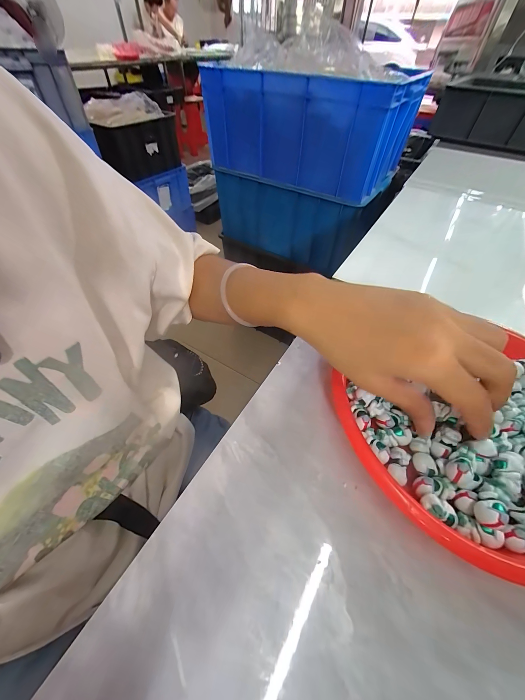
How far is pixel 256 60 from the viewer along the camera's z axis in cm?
68.0

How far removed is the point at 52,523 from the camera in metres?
0.190

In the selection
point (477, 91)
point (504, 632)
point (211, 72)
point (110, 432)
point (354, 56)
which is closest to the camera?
point (504, 632)

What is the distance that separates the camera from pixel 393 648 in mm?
129

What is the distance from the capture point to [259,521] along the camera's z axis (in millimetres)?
162

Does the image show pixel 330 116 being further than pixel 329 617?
Yes

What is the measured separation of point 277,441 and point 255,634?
10.0 cm

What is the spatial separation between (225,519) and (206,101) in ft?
3.172

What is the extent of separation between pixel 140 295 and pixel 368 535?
238 millimetres

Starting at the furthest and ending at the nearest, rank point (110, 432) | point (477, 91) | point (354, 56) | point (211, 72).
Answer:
point (477, 91)
point (211, 72)
point (354, 56)
point (110, 432)

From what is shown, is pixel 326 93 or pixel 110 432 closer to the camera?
pixel 110 432

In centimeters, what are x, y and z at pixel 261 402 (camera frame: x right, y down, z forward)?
(0.0, 4.4, 21.2)

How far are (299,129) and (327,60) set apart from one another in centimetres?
17.4

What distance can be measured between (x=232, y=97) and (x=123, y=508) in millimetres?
926

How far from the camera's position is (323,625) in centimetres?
13.4

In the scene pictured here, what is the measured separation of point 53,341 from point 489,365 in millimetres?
256

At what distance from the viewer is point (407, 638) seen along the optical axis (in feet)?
0.431

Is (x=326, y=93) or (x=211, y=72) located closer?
(x=326, y=93)

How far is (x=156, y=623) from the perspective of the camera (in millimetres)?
132

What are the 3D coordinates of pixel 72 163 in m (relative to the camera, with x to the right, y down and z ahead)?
(-0.115, -0.113, 0.154)

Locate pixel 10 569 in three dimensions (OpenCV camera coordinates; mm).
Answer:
(-166, 144, 167)

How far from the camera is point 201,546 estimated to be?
0.154 m

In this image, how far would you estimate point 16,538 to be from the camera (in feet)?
0.571
